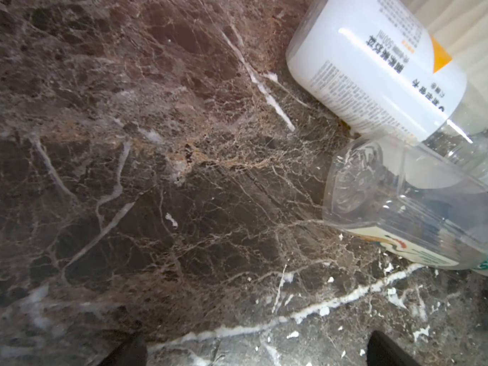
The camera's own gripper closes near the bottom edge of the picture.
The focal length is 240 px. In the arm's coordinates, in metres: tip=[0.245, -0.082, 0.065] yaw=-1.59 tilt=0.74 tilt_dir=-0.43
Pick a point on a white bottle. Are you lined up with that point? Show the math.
White bottle: pixel (365, 58)
Where the gripper would land, going straight down: (220, 315)
Error right in the picture ≈ 0.066 m
Error up in the picture ≈ 0.134 m
Picture right, in the arm's axes = (cos(yaw), sin(yaw)) = (cos(-1.59), sin(-1.59)) = (-0.019, -1.000)
Picture up, in the arm's axes = (-sin(yaw), cos(yaw)) = (1.000, -0.019)
Move = error right × picture right + error up × picture up = 0.066 × (-0.019, -1.000) + 0.134 × (1.000, -0.019) = (0.133, -0.069) m
Goal = tip + move = (0.245, -0.082) + (0.133, -0.069) = (0.378, -0.151) m
Length of the move = √(0.133² + (-0.069)²) = 0.150 m
Lined up (within 0.02 m)? 0.150 ≥ 0.02, so no
